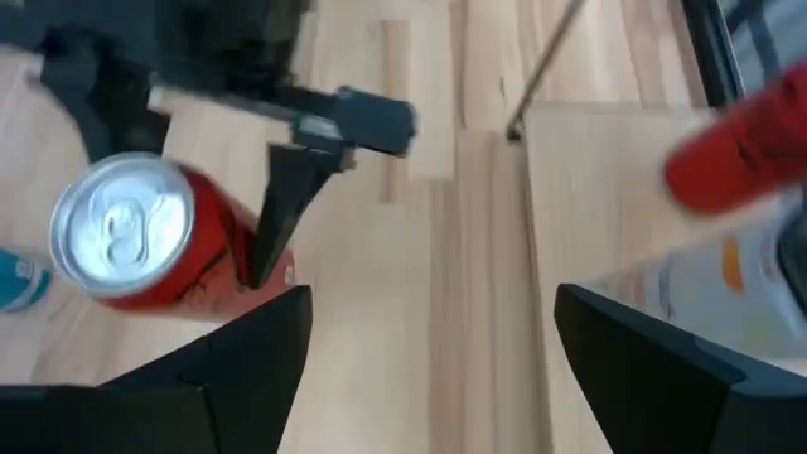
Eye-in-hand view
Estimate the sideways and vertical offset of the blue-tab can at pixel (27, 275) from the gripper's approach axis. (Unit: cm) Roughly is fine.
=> left: 29 cm; down: 8 cm
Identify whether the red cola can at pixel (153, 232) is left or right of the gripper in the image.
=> left
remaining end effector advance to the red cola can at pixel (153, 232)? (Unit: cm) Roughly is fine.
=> around 4 cm
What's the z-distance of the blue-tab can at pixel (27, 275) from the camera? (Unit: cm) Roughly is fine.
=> around 30 cm
